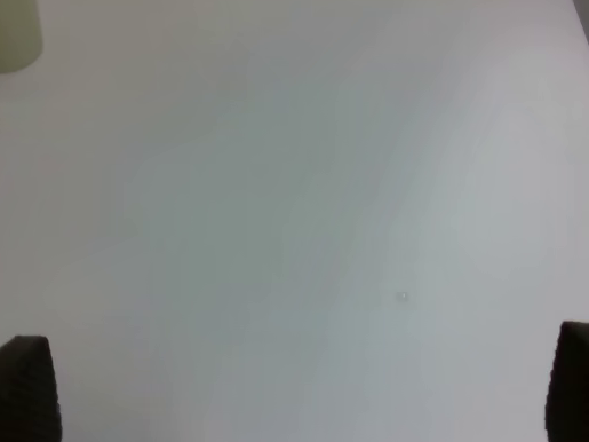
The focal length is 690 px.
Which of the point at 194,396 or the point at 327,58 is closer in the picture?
the point at 194,396

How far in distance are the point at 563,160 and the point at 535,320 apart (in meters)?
0.140

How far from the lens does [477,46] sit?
0.564 meters

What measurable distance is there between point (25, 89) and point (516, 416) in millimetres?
373

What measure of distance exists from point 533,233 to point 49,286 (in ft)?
0.992

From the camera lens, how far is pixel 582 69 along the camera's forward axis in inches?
22.19

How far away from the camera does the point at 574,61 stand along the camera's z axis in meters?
0.569

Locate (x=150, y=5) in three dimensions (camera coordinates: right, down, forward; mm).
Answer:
(-113, -169, 542)

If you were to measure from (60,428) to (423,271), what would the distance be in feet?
1.069

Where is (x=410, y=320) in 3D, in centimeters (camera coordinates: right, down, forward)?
(6.7, 5.8, 40.3)

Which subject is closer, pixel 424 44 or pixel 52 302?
pixel 52 302

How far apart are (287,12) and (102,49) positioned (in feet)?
0.499

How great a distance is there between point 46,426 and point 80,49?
17.10 inches

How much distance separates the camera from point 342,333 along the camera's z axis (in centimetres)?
39.3

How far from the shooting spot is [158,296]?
393 mm

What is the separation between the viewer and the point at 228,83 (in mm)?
503

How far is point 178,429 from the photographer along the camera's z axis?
34.9cm

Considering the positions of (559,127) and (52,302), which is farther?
(559,127)

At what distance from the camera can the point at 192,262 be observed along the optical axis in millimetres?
409

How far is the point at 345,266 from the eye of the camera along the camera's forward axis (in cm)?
42.1

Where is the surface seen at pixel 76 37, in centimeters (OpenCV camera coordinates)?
(-16.0, -13.5, 50.9)
